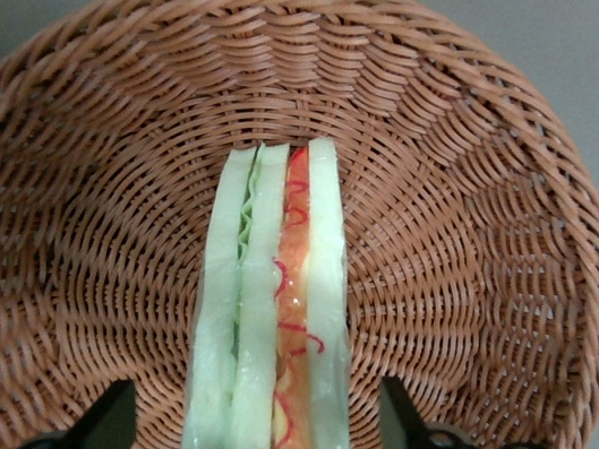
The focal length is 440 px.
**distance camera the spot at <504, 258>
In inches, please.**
8.1 in

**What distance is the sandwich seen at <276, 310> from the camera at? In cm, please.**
14.0 cm

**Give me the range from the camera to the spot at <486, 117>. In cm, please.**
16.7 cm

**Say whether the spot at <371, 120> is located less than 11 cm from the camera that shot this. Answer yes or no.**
No

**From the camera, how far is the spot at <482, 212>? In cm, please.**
20.4 cm

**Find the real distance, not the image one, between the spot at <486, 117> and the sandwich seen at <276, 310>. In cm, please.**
10.9 cm

